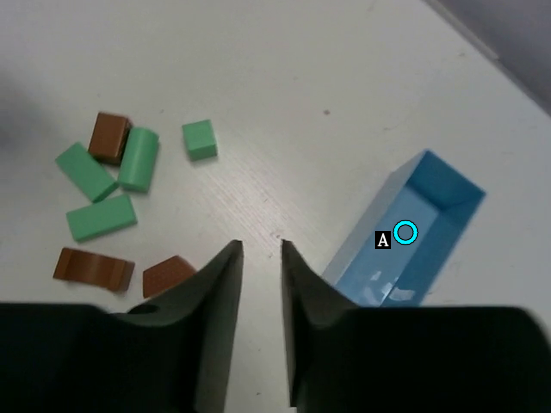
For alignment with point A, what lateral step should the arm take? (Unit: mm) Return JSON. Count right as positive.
{"right_mm": 151}
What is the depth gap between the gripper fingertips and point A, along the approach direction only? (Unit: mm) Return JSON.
{"answer_mm": 140}
